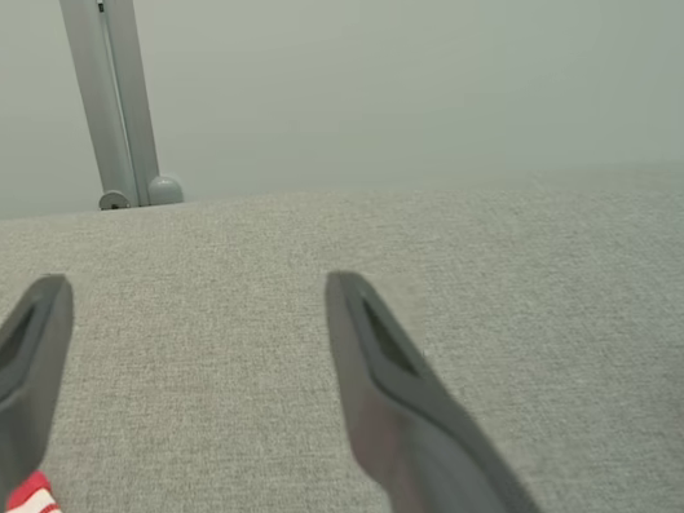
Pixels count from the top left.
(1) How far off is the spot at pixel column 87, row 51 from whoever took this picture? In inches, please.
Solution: about 24.2 in
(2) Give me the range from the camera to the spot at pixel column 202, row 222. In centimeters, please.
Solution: about 39.2 cm
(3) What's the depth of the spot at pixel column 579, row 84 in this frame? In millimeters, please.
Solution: about 733 mm
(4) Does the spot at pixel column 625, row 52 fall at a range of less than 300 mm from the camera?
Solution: no
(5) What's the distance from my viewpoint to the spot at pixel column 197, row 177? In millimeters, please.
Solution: about 724 mm
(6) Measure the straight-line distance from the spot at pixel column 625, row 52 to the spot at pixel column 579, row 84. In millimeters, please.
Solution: about 49 mm
